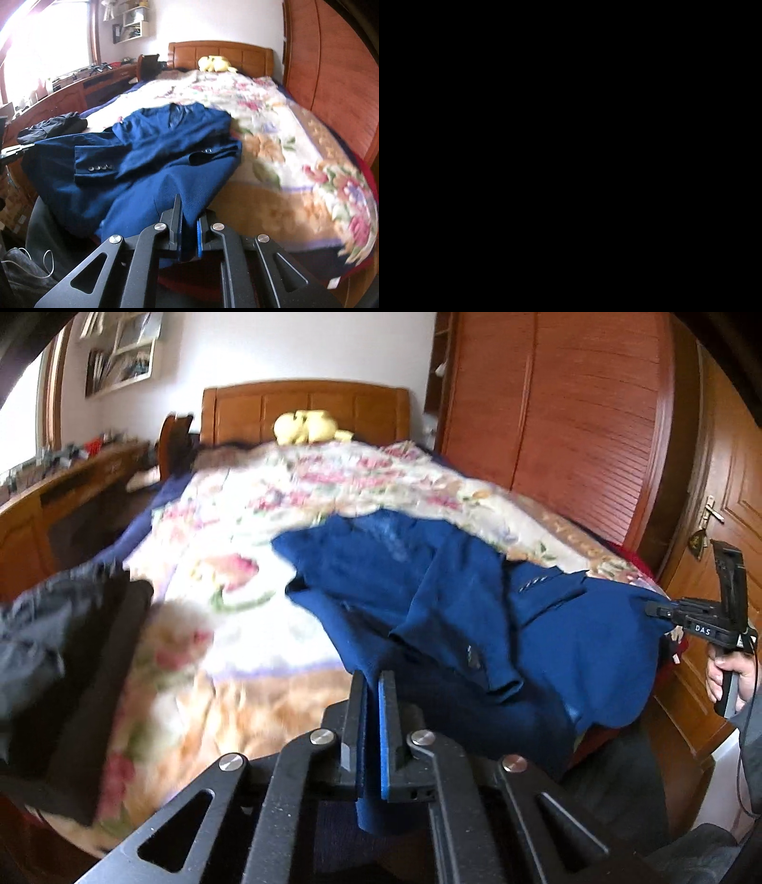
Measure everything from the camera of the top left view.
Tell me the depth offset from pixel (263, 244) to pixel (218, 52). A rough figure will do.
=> approx. 146 cm
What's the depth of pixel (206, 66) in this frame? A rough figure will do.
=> approx. 146 cm
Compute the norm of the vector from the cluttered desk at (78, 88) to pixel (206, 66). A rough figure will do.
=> approx. 143 cm
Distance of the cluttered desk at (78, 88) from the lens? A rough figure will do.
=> approx. 98 cm
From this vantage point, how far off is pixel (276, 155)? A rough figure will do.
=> approx. 41 cm
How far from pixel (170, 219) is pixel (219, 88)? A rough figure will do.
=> approx. 122 cm
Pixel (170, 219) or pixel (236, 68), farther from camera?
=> pixel (236, 68)
